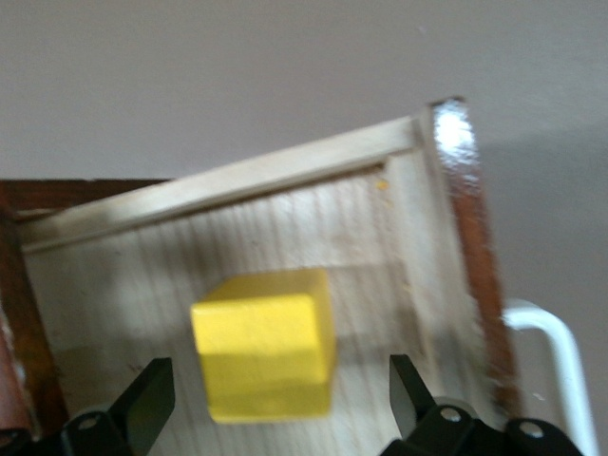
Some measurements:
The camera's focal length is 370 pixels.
how far away is the block located at (267, 342) from the camera in this shot
Measure in cm. A rough figure will do. Reply in plain English.
Seen from the camera, the block located at (267, 342) lies at a depth of 13 centimeters.

Measure the straight-line distance from the block located at (267, 342) to pixel (589, 37). Measure in cm. A rough figure will do. Reply in plain English.
From the block located at (267, 342) to pixel (589, 37) it is 30 centimeters.

the depth at pixel (589, 37), in cm? A rough figure will do. Reply in plain English.
Looking through the camera, pixel (589, 37) is about 26 centimeters away.

Compute the depth of the drawer floor located at (124, 275) in camera coordinates. Measure in cm. A rough figure will do. Reply in plain English.
The drawer floor located at (124, 275) lies at roughly 18 centimeters from the camera.

How far is pixel (416, 88) from me, looking through this camera, in cm? A rough figure will do. Reply in plain English.
The distance from the camera to pixel (416, 88) comes out to 28 centimeters.

Depth comparison between pixel (483, 237) and pixel (557, 25): which is farther? Reply in plain English.
Between pixel (557, 25) and pixel (483, 237), the one that lies farther from the camera is pixel (557, 25).

